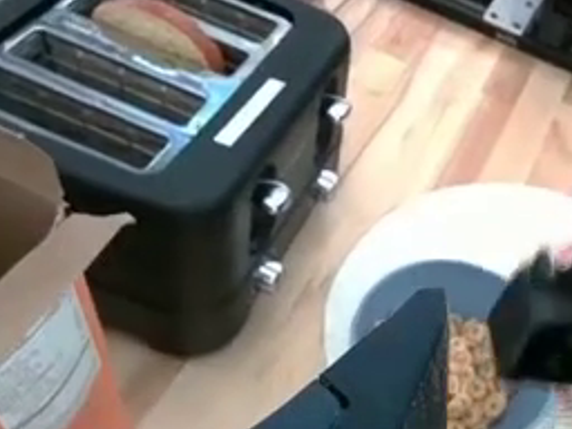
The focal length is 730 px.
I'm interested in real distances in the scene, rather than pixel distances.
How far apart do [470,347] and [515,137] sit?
0.973 feet

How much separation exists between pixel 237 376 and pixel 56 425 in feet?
0.76

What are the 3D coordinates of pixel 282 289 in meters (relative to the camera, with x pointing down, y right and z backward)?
(0.061, 0.000, -0.609)

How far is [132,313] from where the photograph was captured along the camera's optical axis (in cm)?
54.0

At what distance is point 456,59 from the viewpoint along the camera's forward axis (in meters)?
0.82

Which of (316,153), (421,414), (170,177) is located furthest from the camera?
(316,153)

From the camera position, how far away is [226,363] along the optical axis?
567mm

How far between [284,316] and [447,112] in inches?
11.90

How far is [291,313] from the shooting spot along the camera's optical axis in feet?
1.95

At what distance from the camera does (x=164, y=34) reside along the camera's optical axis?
532mm

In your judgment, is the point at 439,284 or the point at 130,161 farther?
the point at 439,284

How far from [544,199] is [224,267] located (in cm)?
35.5

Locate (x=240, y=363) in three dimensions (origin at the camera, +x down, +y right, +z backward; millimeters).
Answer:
(111, -31, -567)

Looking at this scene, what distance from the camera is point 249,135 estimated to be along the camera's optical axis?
0.48 m

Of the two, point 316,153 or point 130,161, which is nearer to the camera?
point 130,161

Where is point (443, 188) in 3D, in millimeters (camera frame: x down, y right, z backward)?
(-25, 153, -691)

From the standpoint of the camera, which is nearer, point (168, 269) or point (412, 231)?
point (168, 269)

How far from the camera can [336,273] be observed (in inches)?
24.46

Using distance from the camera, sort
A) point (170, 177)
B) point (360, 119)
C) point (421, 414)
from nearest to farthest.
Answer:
point (421, 414) < point (170, 177) < point (360, 119)

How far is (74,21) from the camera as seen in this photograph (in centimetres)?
54.9

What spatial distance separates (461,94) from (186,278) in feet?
1.38

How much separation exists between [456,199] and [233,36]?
26.2 cm

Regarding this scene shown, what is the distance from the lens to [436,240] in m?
0.65
